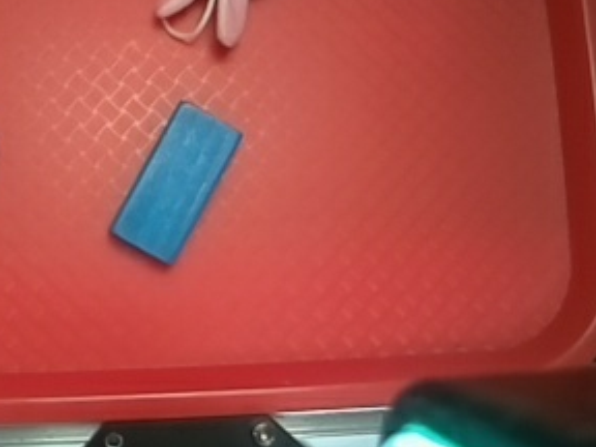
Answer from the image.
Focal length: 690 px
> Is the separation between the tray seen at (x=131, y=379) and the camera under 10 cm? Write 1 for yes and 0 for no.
0
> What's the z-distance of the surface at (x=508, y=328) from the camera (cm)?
I'd say 31.2 cm.
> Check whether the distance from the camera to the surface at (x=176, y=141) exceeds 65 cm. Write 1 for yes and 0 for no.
0
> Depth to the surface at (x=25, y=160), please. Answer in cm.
Approximately 26.9 cm.
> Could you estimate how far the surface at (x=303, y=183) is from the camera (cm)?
Close to 29.6 cm.
